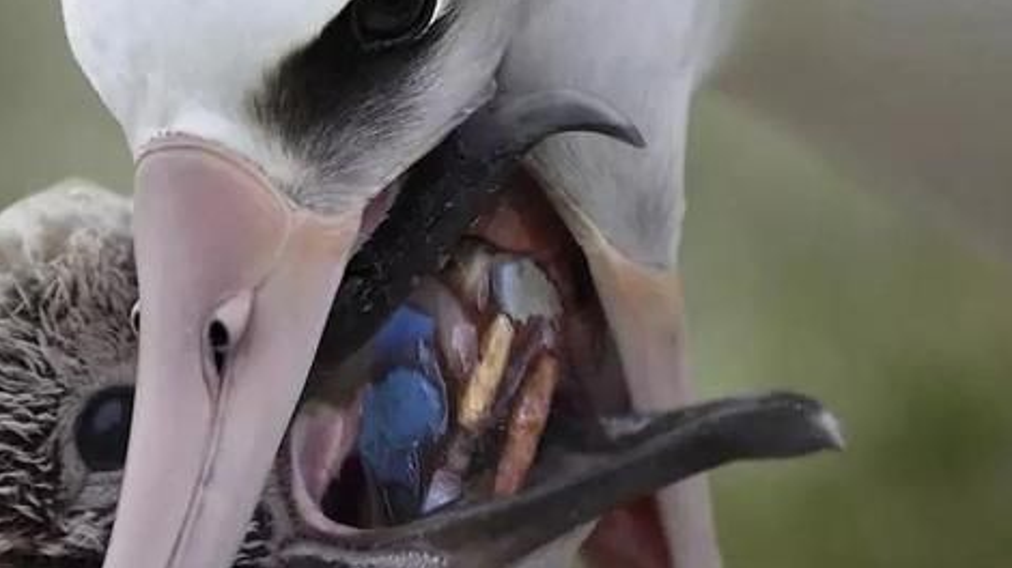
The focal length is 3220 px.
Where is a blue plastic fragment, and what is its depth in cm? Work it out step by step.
Location: (401, 414)
Edge pixels: (395, 521), (410, 308)
Span in the image = √((410 - 395)² + (521 - 308)²) = 214 px
True span ≈ 3.4 cm
Depth = focal length · true span / span in the image = 3220 · 3.4 / 214 = 51.2 cm
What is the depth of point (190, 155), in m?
0.47
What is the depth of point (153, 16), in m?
0.45
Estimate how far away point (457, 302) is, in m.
0.52
